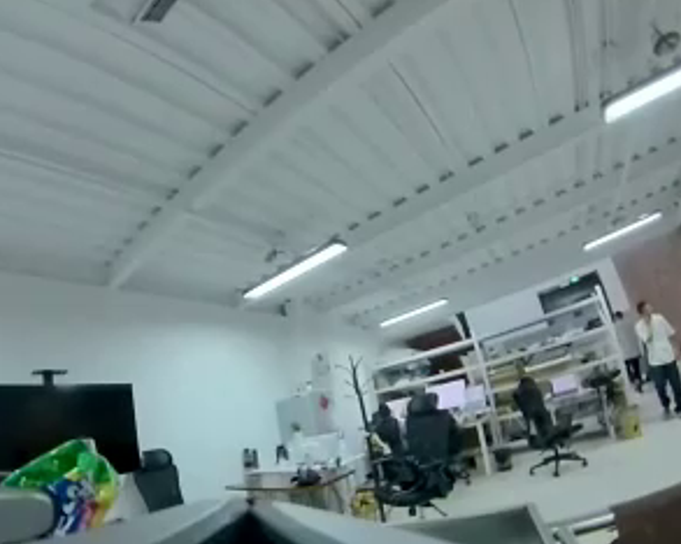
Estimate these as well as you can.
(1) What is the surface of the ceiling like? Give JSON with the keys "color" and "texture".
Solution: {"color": "white", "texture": "ridged panels with long parallel lines"}
(2) From the camera, how far is the packet at (56, 484)? Answer in a sentence.
Solution: The range from the camera to the packet at (56, 484) is 0.12 m.
(3) Taking depth into account, what's the distance between the spot at pixel (212, 484) and the spot at pixel (75, 273)? Answer in a sentence.
Solution: The straight-line distance between the spot at pixel (212, 484) and the spot at pixel (75, 273) is 2.54 m.
(4) Straight-line distance, the spot at pixel (119, 347) to the packet at (56, 484)? Answer in a sentence.
Solution: Taking depth into account, the spot at pixel (119, 347) and the packet at (56, 484) are 3.37 m apart.
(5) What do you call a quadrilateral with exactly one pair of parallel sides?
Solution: A trapezoid (or trapezium)
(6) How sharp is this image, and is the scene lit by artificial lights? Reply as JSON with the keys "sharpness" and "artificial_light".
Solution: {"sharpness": "soft and slightly blurry", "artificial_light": true}
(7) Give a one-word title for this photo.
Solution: Workspace
